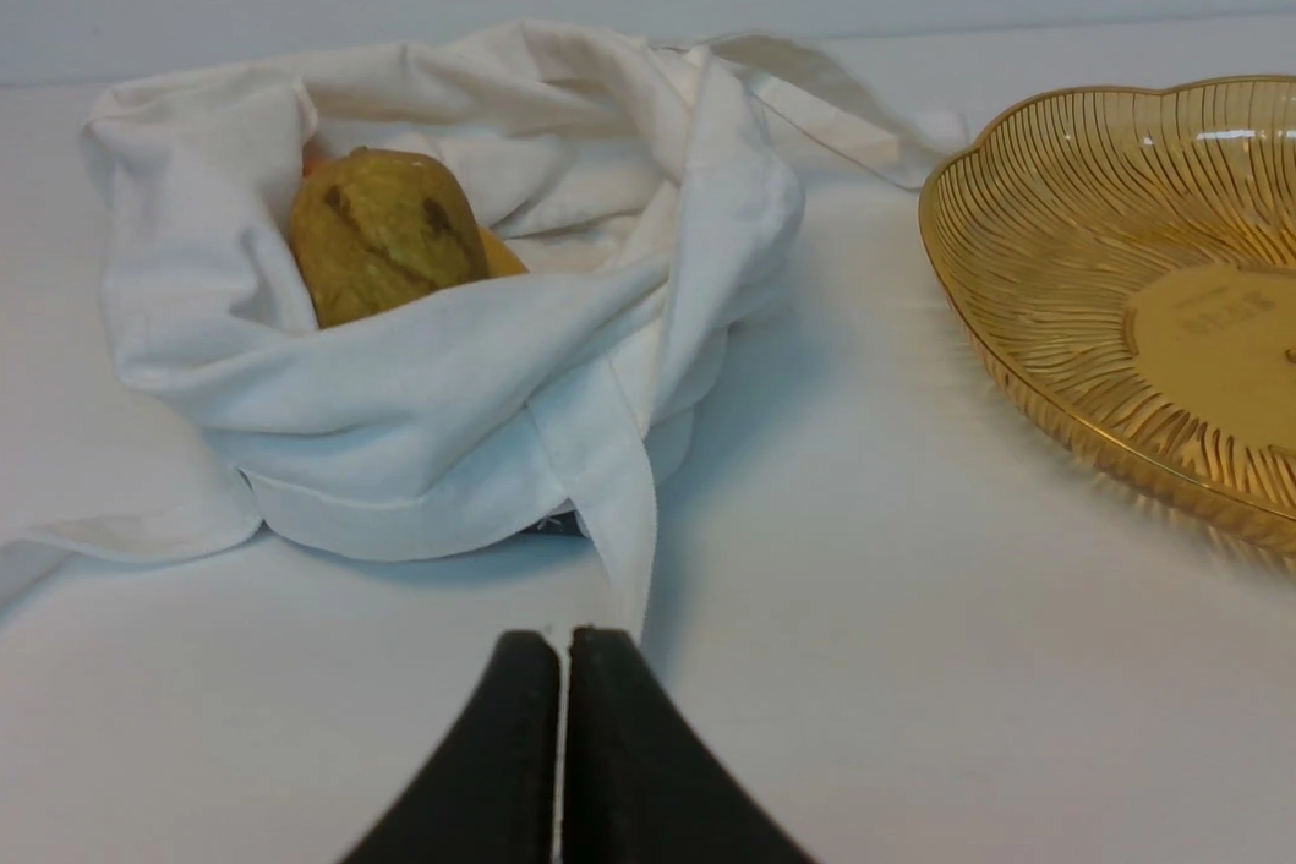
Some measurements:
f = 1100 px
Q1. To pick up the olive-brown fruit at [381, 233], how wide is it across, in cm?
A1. About 4.3 cm, judging by the image.

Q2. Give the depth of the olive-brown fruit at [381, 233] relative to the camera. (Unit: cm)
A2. I'd estimate 25.7 cm.

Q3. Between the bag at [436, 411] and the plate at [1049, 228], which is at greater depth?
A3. Farther: the plate

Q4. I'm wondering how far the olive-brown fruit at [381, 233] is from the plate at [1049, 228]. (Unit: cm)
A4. I get 26.1 cm.

